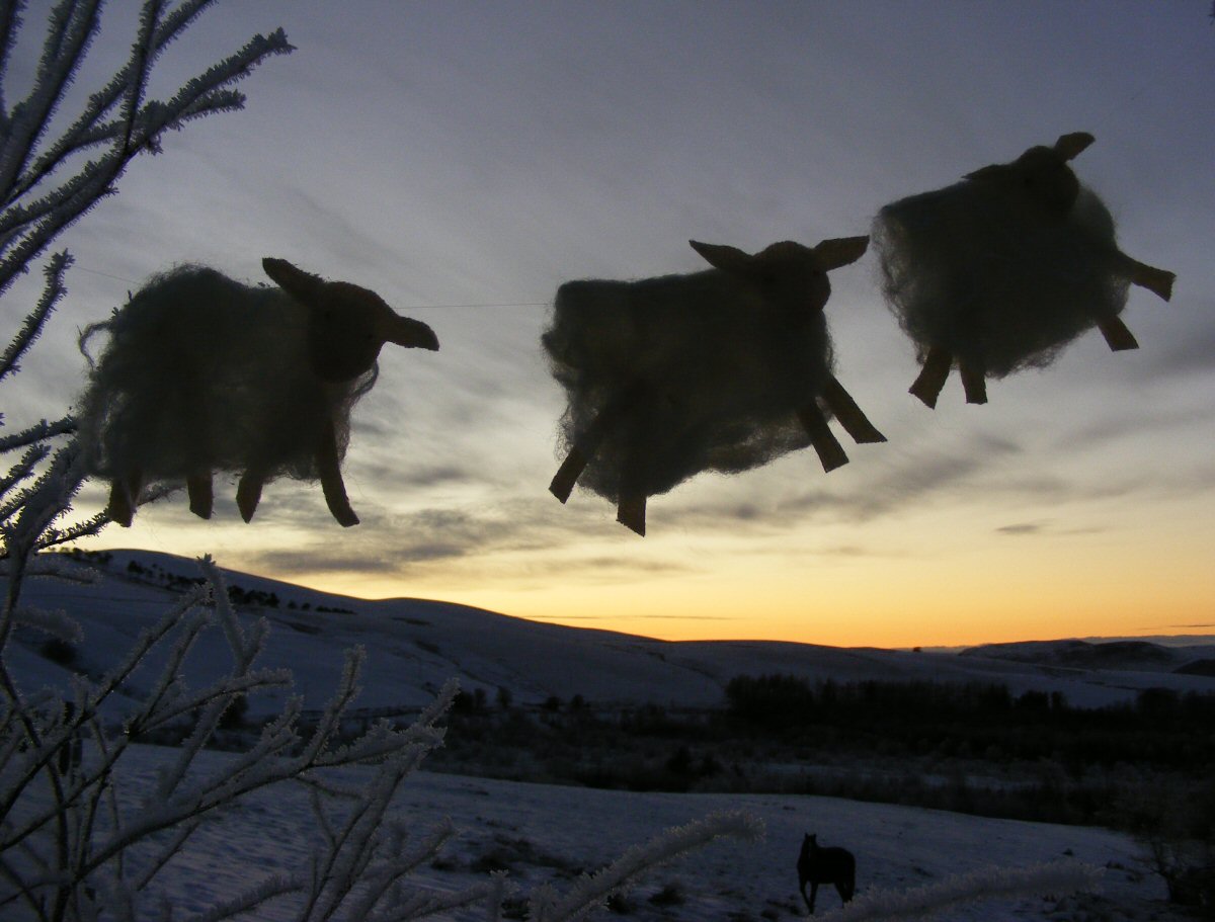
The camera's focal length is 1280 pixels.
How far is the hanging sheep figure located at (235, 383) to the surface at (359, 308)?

~5.8 cm.

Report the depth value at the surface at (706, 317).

~41.0 cm.

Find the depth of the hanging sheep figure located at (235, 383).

~42.5 cm.

